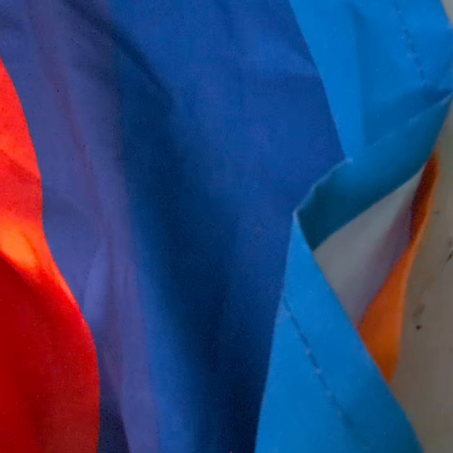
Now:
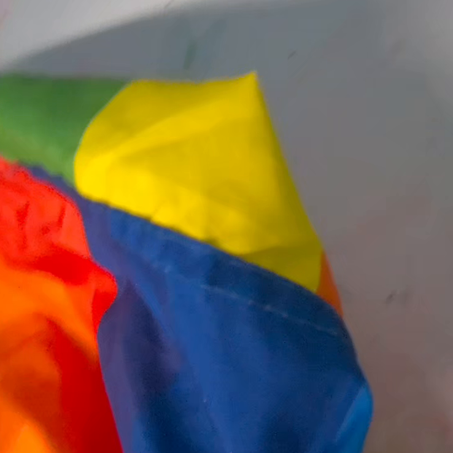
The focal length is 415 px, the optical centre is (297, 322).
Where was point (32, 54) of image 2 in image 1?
out of view
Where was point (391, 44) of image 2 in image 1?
out of view
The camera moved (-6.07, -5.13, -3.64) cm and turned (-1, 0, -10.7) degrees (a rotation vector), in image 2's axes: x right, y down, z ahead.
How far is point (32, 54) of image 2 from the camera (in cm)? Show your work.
Same point in image 1: out of view, so can't triangulate
Estimated depth ~ 31.7 cm
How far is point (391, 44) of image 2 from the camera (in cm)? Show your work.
Same point in image 1: out of view, so can't triangulate
Estimated depth ~ 19.5 cm
